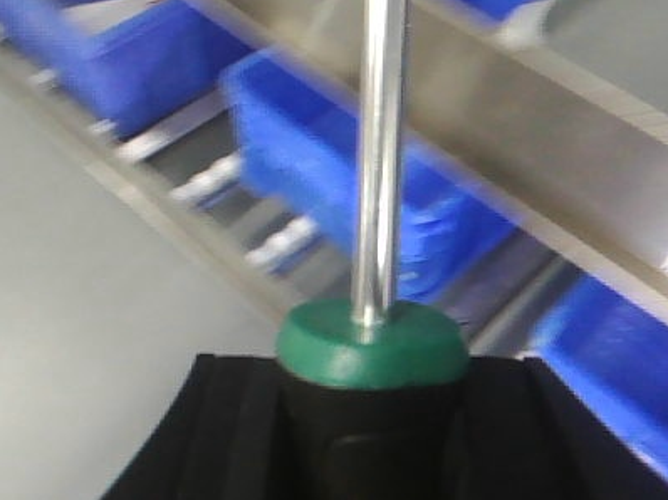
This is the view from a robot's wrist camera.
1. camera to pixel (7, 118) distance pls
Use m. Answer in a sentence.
Relative to the camera, pixel (7, 118) sits at a depth of 1.542 m.
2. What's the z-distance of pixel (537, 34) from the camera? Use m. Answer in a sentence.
The camera is separated from pixel (537, 34) by 0.411 m.
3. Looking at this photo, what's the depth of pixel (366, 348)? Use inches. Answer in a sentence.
Looking through the camera, pixel (366, 348) is about 4.1 in away.
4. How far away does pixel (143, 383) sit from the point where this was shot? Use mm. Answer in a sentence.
From the lens, pixel (143, 383) is about 1256 mm away.
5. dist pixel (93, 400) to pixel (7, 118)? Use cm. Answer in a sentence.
The vector from pixel (93, 400) to pixel (7, 118) has a length of 61.0 cm.
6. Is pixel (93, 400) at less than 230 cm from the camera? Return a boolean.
True
